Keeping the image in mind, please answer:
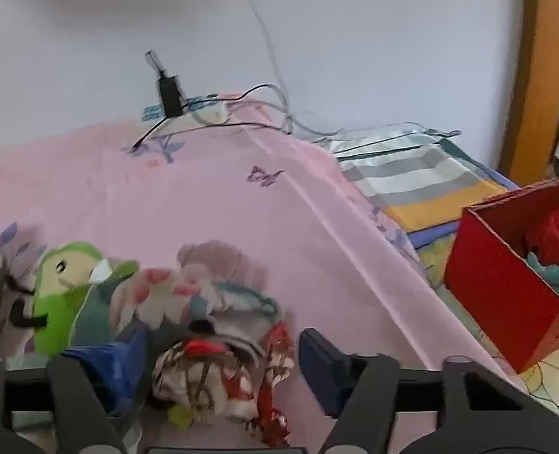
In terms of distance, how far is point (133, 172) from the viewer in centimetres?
60.2

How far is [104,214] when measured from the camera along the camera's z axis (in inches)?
20.21

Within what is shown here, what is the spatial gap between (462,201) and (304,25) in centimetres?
48.1

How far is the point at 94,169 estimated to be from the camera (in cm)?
61.5

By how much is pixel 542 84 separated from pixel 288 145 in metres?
1.047

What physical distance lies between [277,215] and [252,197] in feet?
0.172

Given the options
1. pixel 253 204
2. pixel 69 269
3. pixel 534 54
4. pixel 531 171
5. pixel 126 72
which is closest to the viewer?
pixel 69 269

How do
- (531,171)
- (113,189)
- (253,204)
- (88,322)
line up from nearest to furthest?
(88,322) → (253,204) → (113,189) → (531,171)

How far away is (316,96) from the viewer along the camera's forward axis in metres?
0.926

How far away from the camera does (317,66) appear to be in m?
0.883

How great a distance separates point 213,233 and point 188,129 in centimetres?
29.7

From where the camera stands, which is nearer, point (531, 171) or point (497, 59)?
point (497, 59)

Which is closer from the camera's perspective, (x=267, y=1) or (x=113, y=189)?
(x=113, y=189)

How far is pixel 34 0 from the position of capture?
0.576 metres

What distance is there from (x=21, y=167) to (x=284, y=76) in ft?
1.853

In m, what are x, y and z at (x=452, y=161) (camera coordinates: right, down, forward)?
(0.343, -0.129, 0.775)

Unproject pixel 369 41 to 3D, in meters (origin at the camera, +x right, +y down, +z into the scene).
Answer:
(0.219, -0.428, 0.898)

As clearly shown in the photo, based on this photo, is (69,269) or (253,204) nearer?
(69,269)

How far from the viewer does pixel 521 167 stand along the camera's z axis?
1.312 meters

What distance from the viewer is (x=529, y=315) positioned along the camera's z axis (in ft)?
1.348

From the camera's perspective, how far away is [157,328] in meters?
0.238

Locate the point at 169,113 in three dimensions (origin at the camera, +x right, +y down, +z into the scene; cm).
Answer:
(-18.4, -19.3, 67.8)

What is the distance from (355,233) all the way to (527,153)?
3.844ft
